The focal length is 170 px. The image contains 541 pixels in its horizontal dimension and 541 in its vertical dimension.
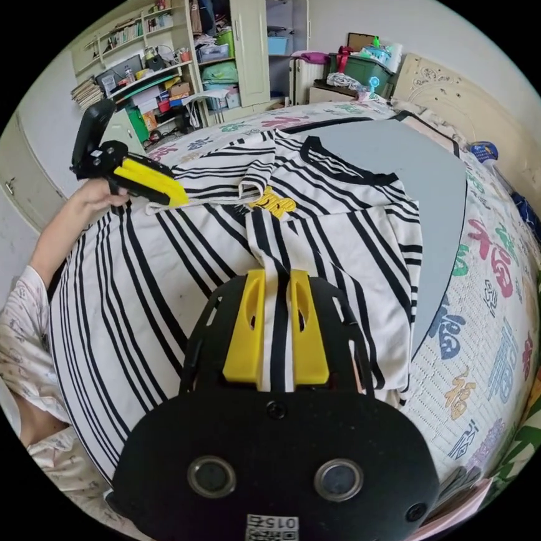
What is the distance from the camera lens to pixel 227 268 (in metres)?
0.283

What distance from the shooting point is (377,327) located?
23.5cm

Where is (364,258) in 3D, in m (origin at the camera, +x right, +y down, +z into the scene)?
(0.170, -0.022, 0.289)

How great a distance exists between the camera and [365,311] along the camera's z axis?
0.804 feet

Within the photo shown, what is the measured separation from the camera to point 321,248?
0.982 feet

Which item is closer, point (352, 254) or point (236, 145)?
point (352, 254)

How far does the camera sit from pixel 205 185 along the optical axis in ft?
1.279

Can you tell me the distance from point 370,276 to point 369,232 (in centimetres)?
8.8

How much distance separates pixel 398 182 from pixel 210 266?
1.623ft

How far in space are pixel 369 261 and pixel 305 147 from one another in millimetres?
403

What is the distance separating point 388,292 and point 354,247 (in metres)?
0.100

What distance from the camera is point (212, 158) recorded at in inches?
18.03

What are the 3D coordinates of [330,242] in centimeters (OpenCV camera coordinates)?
(10.8, -5.1, 30.2)

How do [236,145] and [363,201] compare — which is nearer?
[363,201]

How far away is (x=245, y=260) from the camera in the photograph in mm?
286

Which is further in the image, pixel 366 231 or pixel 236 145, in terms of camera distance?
pixel 236 145

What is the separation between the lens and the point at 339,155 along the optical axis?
0.434 meters

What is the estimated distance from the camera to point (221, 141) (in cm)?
52.4

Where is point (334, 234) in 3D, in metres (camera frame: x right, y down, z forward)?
(0.118, -0.066, 0.305)

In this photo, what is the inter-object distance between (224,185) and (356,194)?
12.06 inches

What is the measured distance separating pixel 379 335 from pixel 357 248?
155mm
